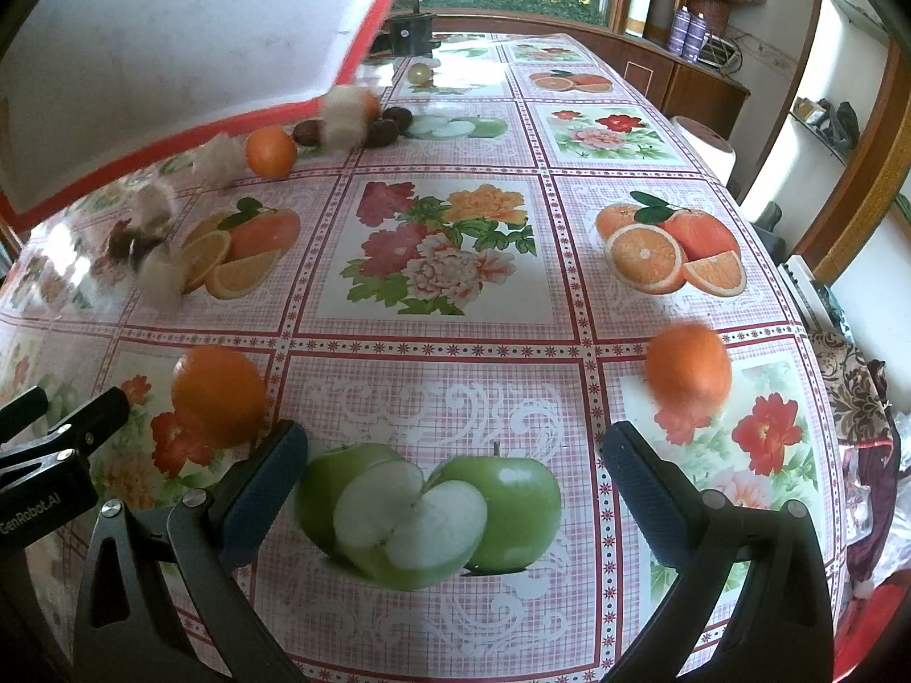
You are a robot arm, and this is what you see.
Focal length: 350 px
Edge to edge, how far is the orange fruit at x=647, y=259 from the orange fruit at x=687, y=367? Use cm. 3.0
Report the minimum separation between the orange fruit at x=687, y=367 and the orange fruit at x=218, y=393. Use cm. 13.3
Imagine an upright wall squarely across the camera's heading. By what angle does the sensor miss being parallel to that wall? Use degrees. 60
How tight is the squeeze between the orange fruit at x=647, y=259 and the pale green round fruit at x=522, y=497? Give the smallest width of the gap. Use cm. 8.7
